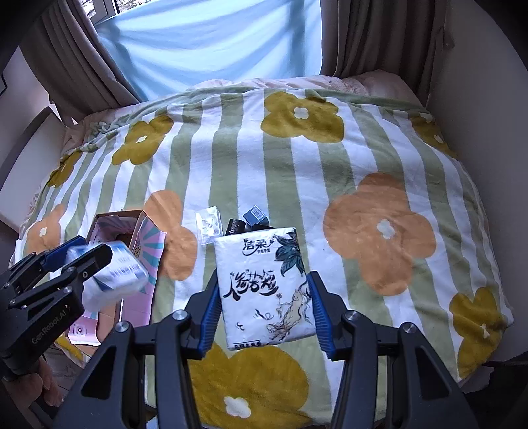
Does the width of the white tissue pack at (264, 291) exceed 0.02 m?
Yes
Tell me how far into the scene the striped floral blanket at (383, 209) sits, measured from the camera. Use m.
Looks like 0.409 m.
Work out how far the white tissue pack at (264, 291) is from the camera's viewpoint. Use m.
Estimated at 0.097 m.
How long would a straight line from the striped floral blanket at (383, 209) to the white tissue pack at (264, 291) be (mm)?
I'd say 422 mm.
